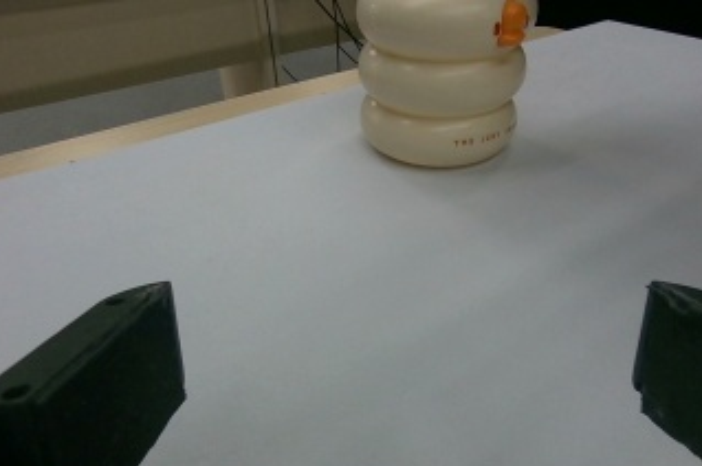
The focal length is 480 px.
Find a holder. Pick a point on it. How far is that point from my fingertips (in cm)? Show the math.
Where the fingertips would meet: at (410, 295), depth: about 11.4 cm
Holder: at (443, 100), depth: about 26.8 cm
Forward = object depth - fingertip depth = 26.8 - 11.4 = 15.4 cm
Right of the fingertips: about 3.2 cm
Down from the fingertips: about -10.0 cm
Straight-line distance = sqrt(forward^2 + right^2 + down^2) = sqrt(15.4^2 + 3.2^2 + (-10.0)^2) = 18.6 cm
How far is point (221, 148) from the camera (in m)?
0.334
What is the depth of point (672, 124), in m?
0.354
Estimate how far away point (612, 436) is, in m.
0.164
